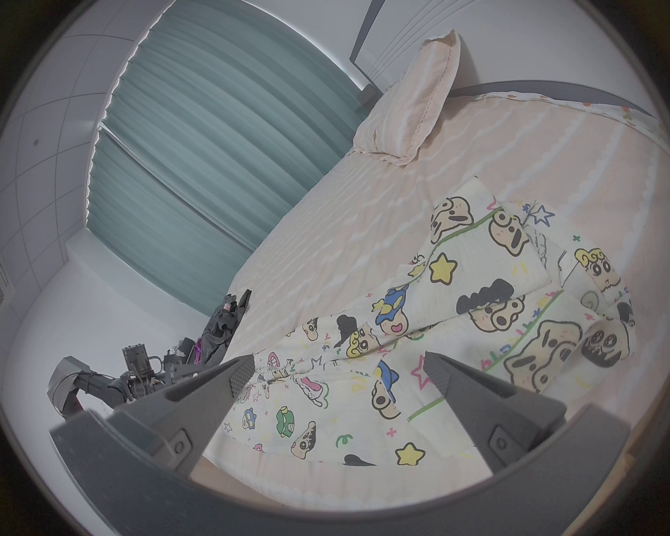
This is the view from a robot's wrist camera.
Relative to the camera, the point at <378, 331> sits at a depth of 16 cm.
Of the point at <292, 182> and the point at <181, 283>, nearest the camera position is the point at <292, 182>.
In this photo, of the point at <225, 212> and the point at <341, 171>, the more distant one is the point at <225, 212>.
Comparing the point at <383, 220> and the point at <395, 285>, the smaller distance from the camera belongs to the point at <395, 285>.
